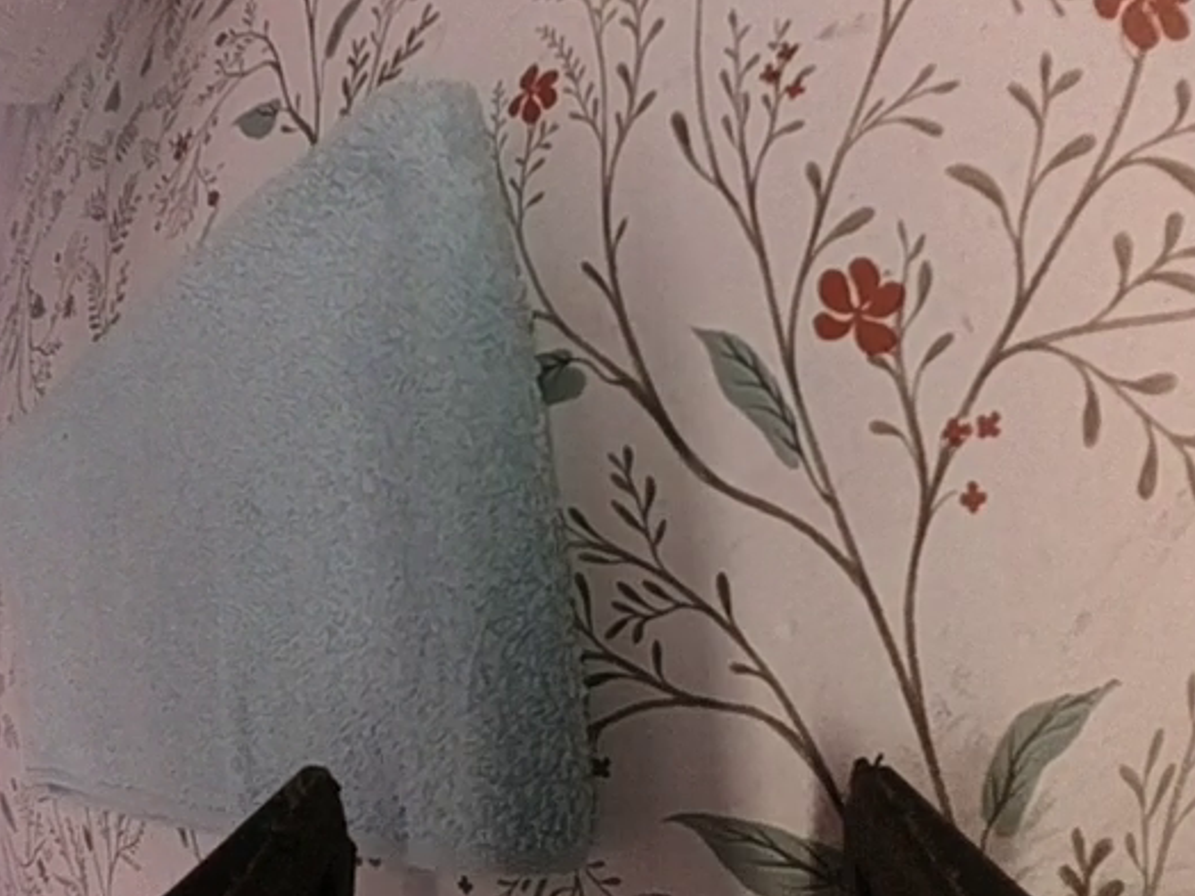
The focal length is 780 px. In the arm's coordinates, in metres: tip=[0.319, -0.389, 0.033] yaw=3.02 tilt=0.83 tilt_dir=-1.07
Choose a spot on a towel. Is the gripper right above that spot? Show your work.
Towel: pixel (272, 532)
Where the gripper would land: (692, 764)
Offset right in the picture ≈ -0.093 m
Offset up in the picture ≈ 0.039 m
Picture right, in the arm's axes = (cos(yaw), sin(yaw)) = (cos(3.02), sin(3.02)) = (-0.993, 0.121)
Picture up, in the arm's axes = (-sin(yaw), cos(yaw)) = (-0.121, -0.993)
Move = offset right × picture right + offset up × picture up = -0.093 × (-0.993, 0.121) + 0.039 × (-0.121, -0.993) = (0.088, -0.050) m
New position = tip + move = (0.319, -0.389) + (0.088, -0.050) = (0.407, -0.439) m
Length of the move = √(0.088² + (-0.050)²) = 0.101 m
Lined up (within 0.02 m)? 0.101 ≥ 0.02, so no
